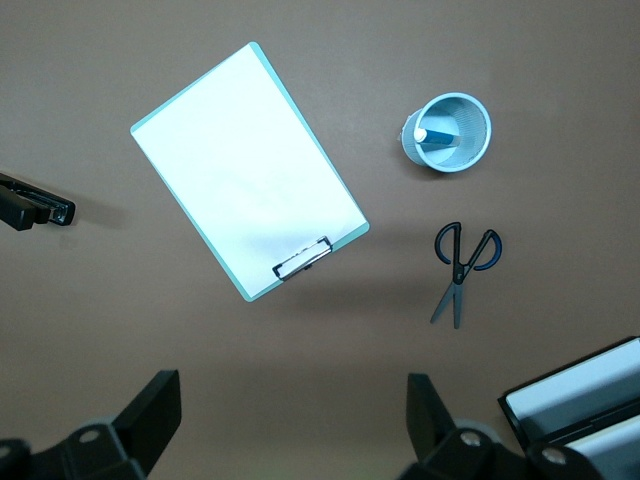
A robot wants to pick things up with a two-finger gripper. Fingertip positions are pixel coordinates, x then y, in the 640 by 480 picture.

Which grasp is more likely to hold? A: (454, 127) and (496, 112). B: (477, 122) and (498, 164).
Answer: A

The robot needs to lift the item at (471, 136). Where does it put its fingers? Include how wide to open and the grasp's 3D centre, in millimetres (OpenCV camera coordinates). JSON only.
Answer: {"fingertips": [[407, 154], [432, 139]], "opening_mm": 35, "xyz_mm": [116, -113, 461]}

